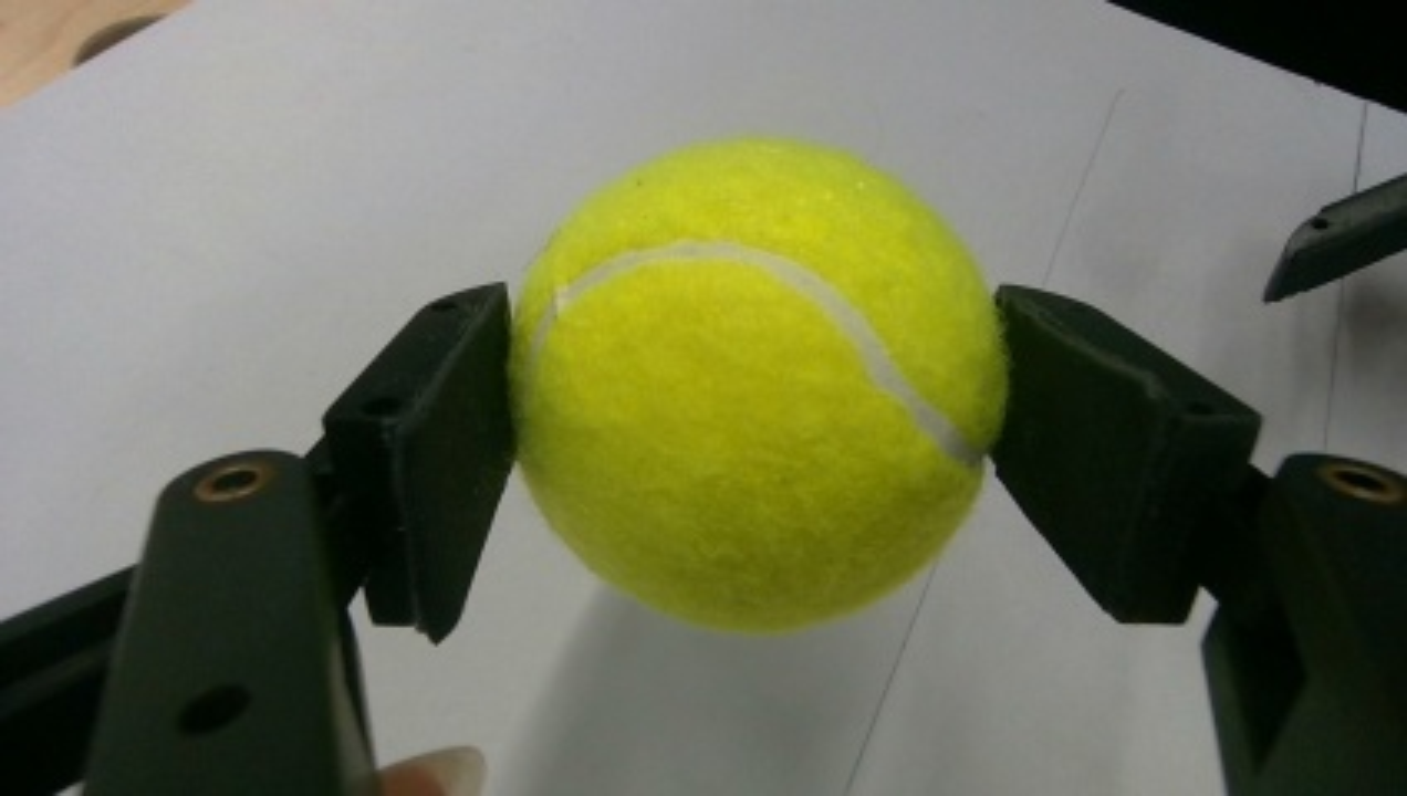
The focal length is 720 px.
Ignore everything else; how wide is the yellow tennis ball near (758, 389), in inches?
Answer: 2.7 in
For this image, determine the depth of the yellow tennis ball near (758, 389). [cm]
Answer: 8.6 cm
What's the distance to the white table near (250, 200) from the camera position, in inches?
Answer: 8.4 in
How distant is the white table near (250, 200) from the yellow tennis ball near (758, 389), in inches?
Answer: 7.8 in
